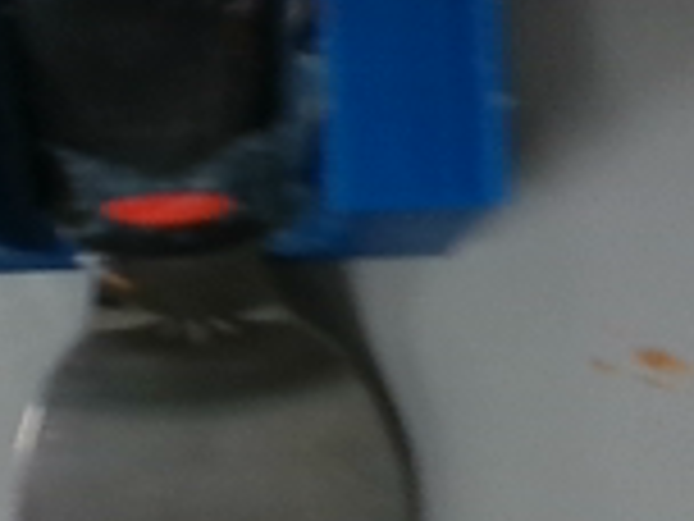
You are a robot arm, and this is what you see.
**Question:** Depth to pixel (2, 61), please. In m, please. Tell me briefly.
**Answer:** Pixel (2, 61) is at a depth of 0.100 m.

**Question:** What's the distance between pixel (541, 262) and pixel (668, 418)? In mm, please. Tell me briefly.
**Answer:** The actual distance between pixel (541, 262) and pixel (668, 418) is close to 22 mm.

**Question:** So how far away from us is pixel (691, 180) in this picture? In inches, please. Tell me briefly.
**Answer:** The distance between the lens and pixel (691, 180) is 5.7 in.

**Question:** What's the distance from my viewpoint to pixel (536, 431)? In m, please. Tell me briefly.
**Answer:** Pixel (536, 431) has a depth from the camera of 0.150 m.

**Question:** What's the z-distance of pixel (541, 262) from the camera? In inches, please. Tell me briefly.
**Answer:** Looking through the camera, pixel (541, 262) is about 5.8 in away.

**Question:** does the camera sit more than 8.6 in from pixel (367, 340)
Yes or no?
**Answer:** no

